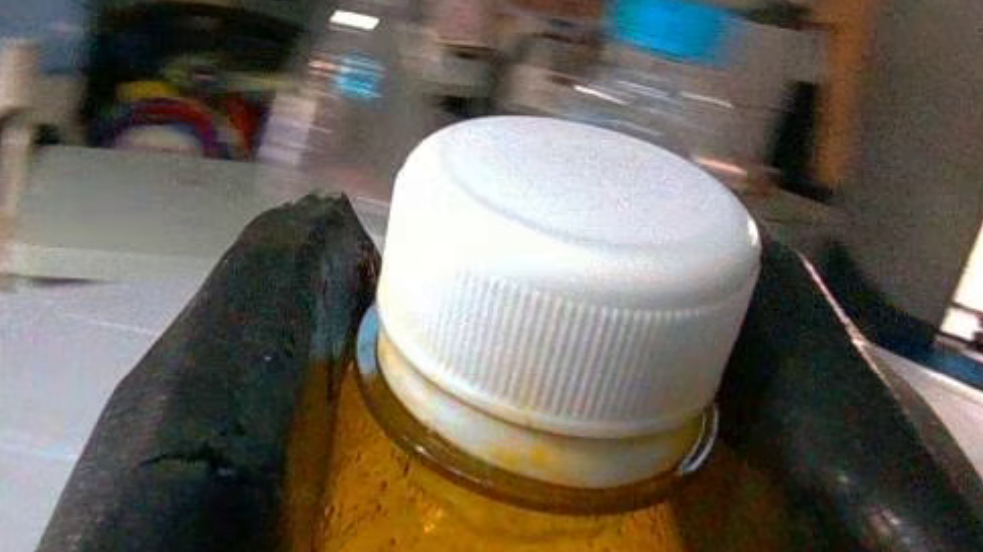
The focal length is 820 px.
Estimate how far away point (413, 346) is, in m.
0.064
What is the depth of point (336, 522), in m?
0.067
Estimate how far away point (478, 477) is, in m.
0.063
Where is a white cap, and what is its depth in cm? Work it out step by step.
Position in the image: (571, 266)
Endpoints: (385, 243), (728, 358)
Apparent size = √((728 - 385)² + (358 - 243)²) = 362 px
Physical size ≈ 2.8 cm
Distance = focal length × physical size / apparent size = 820 × 2.8 / 362 = 6.3 cm
